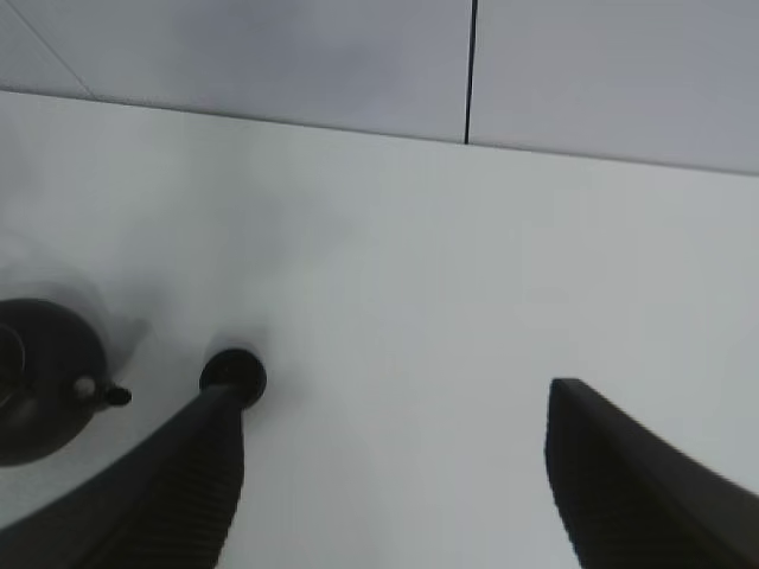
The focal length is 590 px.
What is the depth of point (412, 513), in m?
0.457
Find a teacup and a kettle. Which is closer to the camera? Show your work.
Teacup: pixel (234, 371), depth ≈ 48.1 cm
Kettle: pixel (36, 384), depth ≈ 42.1 cm
Depths: 42.1 < 48.1
Answer: kettle
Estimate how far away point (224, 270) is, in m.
0.529
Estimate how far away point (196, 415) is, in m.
0.101
